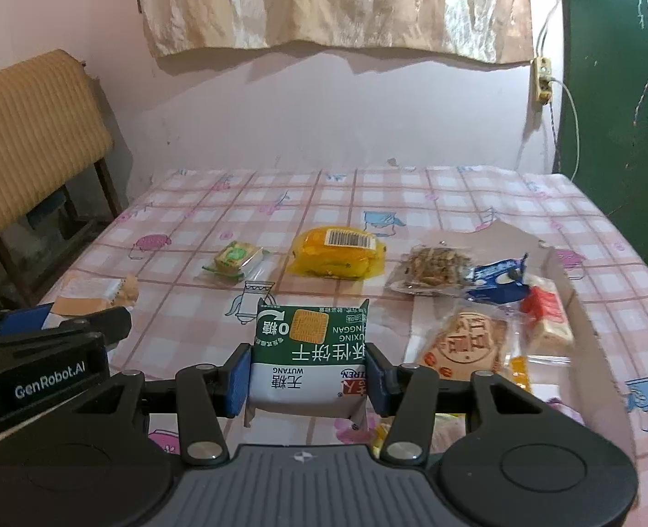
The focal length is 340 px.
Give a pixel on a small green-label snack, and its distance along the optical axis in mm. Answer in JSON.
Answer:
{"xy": [233, 261], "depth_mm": 358}

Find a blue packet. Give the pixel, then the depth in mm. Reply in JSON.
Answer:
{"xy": [500, 283], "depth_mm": 276}

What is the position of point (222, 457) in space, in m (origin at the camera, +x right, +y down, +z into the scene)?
(-0.019, 0.036, 0.054)

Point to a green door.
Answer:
(628, 92)

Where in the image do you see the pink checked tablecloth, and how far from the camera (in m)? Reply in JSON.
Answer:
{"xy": [188, 235], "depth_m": 0.443}

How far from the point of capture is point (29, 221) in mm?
681

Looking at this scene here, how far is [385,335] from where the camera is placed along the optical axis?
0.942 ft

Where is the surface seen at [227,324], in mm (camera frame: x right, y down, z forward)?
(-91, 58, 307)

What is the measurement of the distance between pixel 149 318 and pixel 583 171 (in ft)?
3.84

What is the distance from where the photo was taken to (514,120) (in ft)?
3.04

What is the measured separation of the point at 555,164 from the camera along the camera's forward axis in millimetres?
982

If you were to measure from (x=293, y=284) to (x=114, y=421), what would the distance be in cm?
29.2

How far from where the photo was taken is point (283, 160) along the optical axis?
1086 mm

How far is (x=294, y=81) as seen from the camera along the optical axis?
923 mm

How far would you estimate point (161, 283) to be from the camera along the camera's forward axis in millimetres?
362

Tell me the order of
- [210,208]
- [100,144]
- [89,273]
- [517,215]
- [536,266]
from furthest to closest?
[100,144] > [210,208] > [517,215] > [89,273] > [536,266]

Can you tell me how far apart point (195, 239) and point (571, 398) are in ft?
1.51

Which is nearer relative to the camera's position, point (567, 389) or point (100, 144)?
point (567, 389)

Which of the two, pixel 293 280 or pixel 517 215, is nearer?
pixel 293 280

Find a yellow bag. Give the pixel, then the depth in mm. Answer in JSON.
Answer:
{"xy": [340, 253], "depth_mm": 320}

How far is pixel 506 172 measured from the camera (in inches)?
21.73

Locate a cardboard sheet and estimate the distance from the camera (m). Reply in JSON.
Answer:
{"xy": [569, 308], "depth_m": 0.259}

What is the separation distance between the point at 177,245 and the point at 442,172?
44.8 cm
